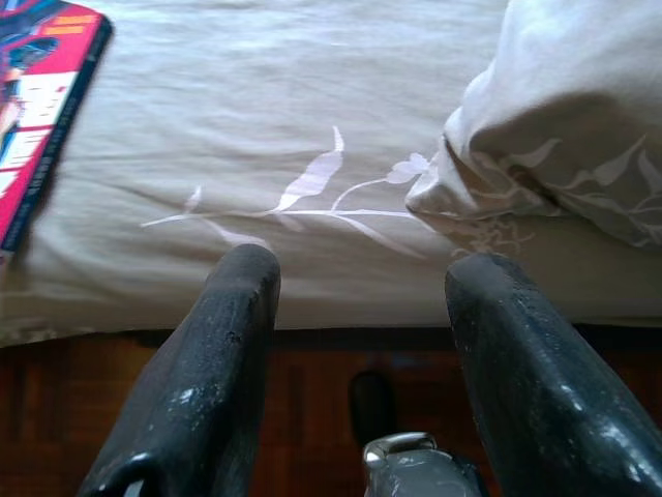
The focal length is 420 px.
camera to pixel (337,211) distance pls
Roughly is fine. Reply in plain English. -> I'd say 288 millimetres.
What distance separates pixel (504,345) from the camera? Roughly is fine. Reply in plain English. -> Looks like 70 millimetres.
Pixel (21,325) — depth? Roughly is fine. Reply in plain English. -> 307 millimetres or so.
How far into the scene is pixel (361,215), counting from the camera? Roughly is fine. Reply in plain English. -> Roughly 286 millimetres.
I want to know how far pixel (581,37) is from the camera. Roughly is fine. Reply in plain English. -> The camera is 187 millimetres from pixel (581,37).
